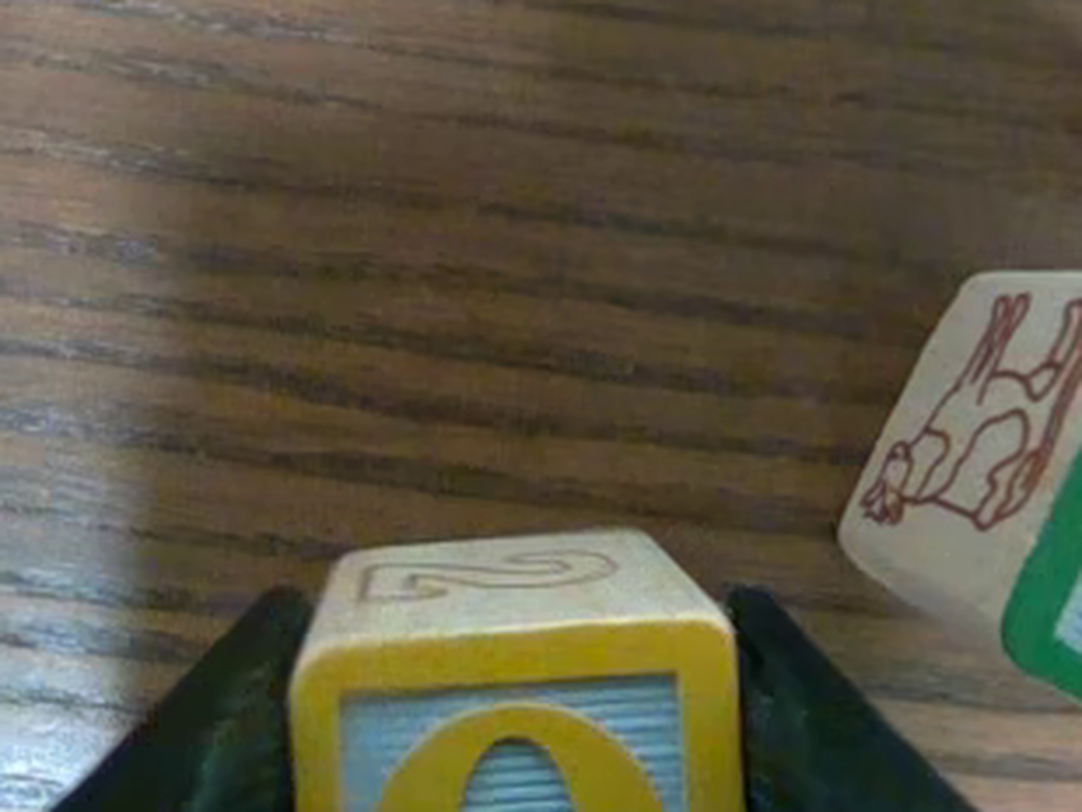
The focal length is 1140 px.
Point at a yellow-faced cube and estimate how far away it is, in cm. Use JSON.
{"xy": [512, 680], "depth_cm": 7.3}
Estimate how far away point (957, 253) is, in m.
0.11
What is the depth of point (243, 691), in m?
0.08
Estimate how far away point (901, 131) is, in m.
0.11
